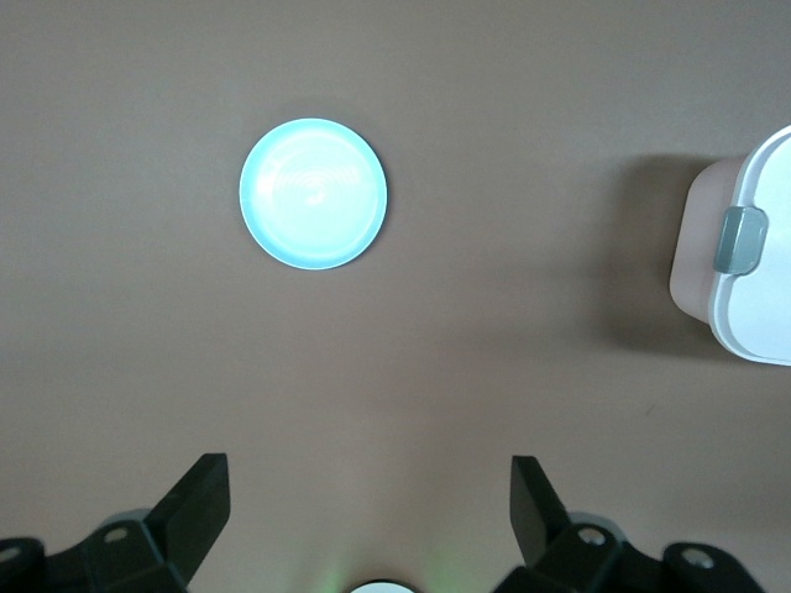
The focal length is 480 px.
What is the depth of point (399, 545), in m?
0.706
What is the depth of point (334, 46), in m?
0.578
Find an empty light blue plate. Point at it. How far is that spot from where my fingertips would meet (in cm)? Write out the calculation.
Where the fingertips would meet: pixel (369, 482), depth ~ 16.4 cm
Empty light blue plate: pixel (312, 193), depth ~ 60.5 cm
Ahead = object depth - fingertip depth = 60.5 - 16.4 = 44.1 cm
Right of the fingertips ~ -10.0 cm
Down from the fingertips ~ -19.9 cm
Straight-line distance = sqrt(ahead**2 + right**2 + down**2) = sqrt(44.1**2 + (-10.0)**2 + (-19.9)**2) = 49.4 cm
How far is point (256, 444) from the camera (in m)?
0.681
